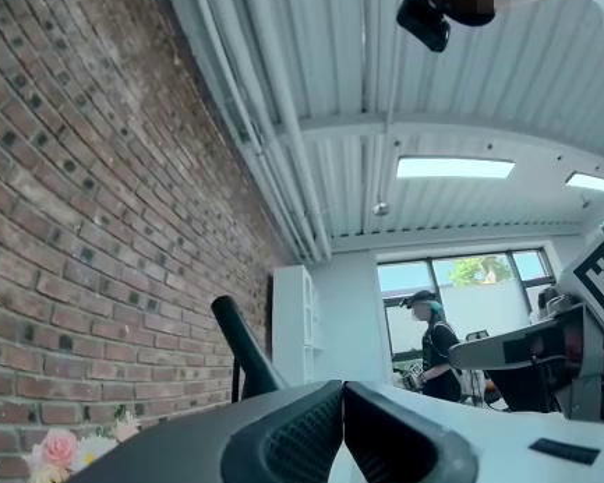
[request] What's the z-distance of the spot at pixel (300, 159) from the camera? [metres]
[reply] I'd say 1.650 m.
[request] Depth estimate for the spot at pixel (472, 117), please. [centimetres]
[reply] The depth is 142.3 cm.
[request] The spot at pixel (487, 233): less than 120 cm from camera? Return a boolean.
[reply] false
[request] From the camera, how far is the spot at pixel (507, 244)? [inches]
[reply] The camera is 106.1 in from the spot at pixel (507, 244).
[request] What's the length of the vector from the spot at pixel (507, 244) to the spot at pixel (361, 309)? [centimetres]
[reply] 292.9 cm or so.
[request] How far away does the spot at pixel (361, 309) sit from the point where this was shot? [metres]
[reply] About 2.731 m.
